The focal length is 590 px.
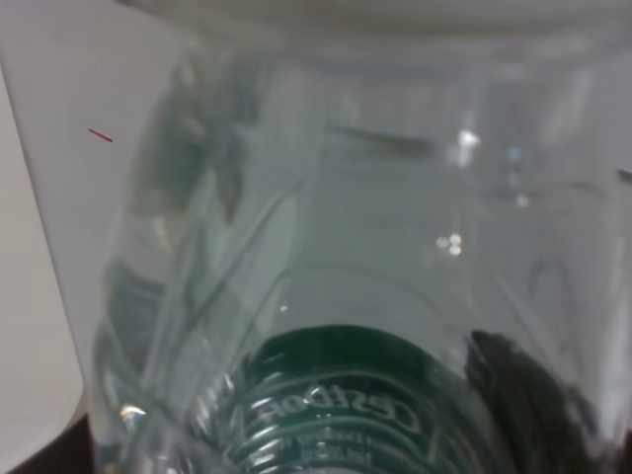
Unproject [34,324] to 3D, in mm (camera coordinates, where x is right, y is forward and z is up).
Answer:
(-174, 373, -52)

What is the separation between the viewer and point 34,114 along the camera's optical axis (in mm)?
288

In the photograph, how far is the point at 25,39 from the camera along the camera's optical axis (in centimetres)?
26.4

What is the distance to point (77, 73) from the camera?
0.27m

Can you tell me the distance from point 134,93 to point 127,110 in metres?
0.01

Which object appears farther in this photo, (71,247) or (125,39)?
(71,247)

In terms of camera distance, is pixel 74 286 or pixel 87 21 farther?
pixel 74 286

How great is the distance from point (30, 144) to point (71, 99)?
0.04 m

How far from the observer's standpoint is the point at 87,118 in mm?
284

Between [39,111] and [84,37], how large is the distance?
51mm

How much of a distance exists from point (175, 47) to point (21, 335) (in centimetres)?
21.2

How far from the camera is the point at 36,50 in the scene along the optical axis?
0.27 m

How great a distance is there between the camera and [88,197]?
314mm

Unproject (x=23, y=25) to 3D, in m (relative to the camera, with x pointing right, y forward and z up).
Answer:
(-0.126, 0.260, 0.093)

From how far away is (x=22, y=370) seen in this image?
37.9 centimetres

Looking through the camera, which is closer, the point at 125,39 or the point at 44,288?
the point at 125,39

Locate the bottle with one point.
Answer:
(336, 295)

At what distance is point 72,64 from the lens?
0.878 feet
